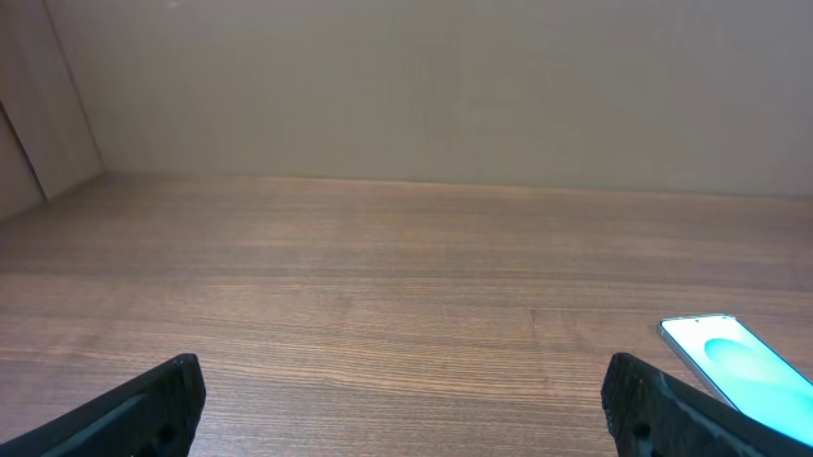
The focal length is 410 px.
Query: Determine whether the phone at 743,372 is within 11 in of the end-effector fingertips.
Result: No
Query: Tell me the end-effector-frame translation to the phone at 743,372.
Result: 10.0 in to the right, 6.3 in down and 6.2 in forward
